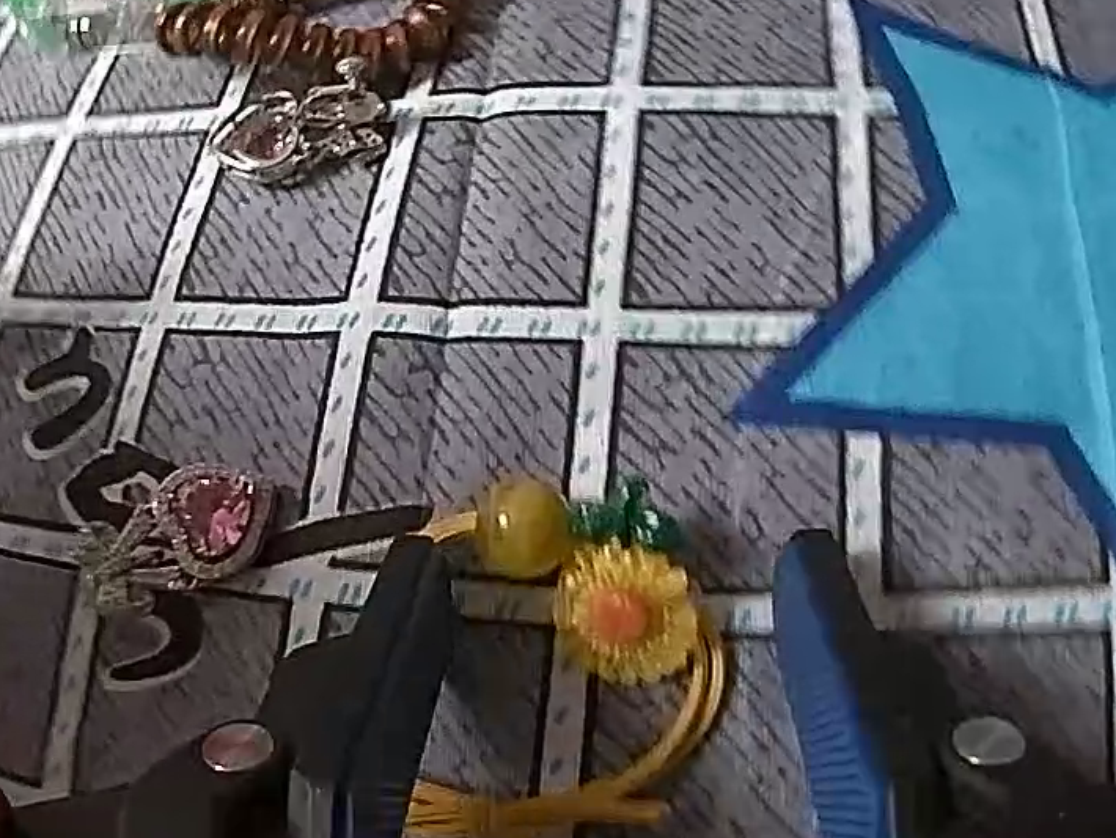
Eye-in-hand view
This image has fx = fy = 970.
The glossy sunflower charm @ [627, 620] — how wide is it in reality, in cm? 1.9 cm
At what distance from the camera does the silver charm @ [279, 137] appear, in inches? Close to 6.5 in.
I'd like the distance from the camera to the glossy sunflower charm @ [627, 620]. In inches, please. The depth is 4.7 in.
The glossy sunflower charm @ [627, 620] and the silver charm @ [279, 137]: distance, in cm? Around 10.5 cm, point to point.
